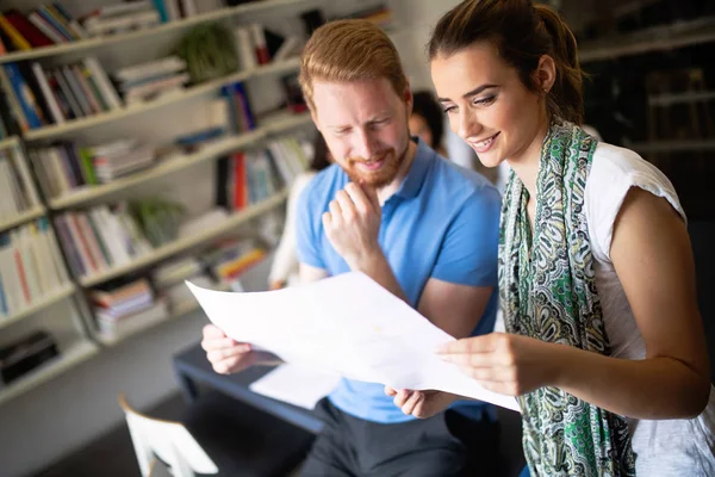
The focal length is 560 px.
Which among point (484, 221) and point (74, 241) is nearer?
point (484, 221)

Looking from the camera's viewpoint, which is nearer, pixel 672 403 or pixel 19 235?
pixel 672 403

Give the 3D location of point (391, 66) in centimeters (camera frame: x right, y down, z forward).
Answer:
(7, -35, 112)

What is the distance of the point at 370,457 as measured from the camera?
1180mm

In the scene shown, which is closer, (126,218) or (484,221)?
(484,221)

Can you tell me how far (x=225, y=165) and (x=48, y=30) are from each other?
3.43 feet

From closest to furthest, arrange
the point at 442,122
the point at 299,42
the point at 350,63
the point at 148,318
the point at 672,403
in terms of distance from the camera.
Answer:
the point at 672,403, the point at 350,63, the point at 442,122, the point at 148,318, the point at 299,42

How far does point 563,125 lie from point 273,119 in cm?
263

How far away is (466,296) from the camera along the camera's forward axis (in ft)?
3.64

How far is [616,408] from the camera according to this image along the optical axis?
646mm

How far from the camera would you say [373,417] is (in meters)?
1.21

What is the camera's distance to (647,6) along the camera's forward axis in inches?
128

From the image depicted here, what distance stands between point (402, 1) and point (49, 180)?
2.67 m

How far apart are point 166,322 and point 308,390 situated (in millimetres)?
1815

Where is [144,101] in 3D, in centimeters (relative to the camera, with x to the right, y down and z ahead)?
(-103, -66, 269)

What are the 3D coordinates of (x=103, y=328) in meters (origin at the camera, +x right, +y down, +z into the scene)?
(-1.23, 0.43, 2.68)

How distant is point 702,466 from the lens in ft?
2.65

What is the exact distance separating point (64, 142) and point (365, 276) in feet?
7.48

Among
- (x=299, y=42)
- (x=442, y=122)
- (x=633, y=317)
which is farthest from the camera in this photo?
(x=299, y=42)

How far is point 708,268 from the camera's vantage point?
5.11ft

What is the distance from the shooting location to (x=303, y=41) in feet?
11.0

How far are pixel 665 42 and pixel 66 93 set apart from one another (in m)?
3.27

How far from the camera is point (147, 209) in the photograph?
277cm
